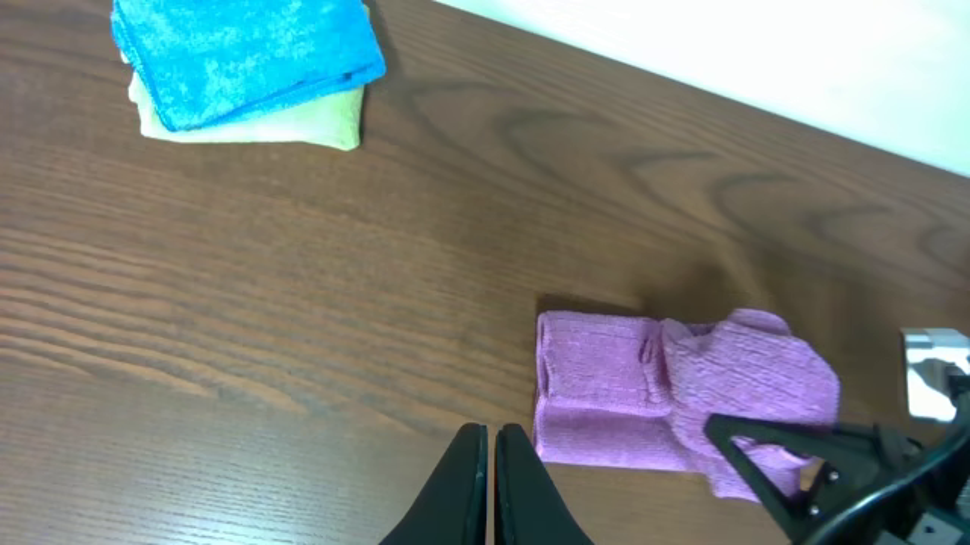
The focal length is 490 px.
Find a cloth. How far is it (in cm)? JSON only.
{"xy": [641, 376], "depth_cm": 34.5}
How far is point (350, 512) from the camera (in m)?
0.326
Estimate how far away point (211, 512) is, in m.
0.309
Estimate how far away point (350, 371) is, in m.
0.345
